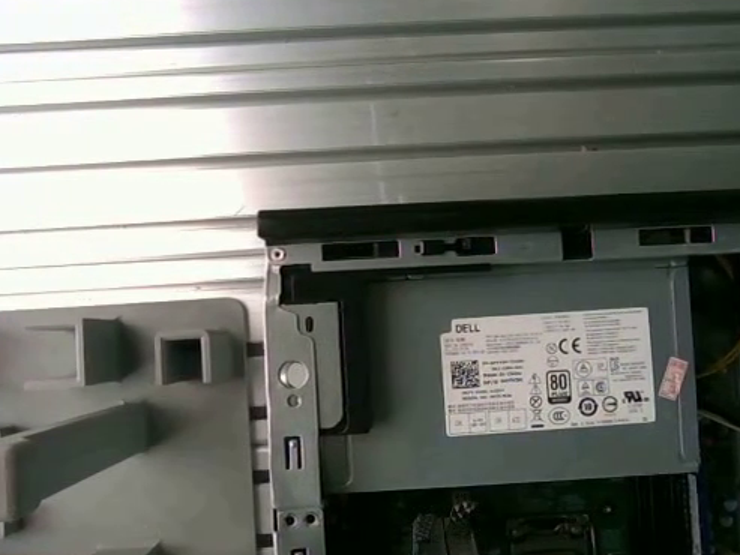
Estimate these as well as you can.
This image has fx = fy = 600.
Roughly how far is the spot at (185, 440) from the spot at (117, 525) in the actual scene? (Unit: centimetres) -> They're about 6.6 cm apart.
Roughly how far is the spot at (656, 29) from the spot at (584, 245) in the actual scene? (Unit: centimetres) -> It comes to 25.4 cm.
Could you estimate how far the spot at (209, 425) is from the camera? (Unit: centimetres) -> The depth is 36.7 cm.
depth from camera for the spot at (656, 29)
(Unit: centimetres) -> I'd estimate 38.0 cm.
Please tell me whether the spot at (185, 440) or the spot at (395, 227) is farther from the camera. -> Farther: the spot at (185, 440)
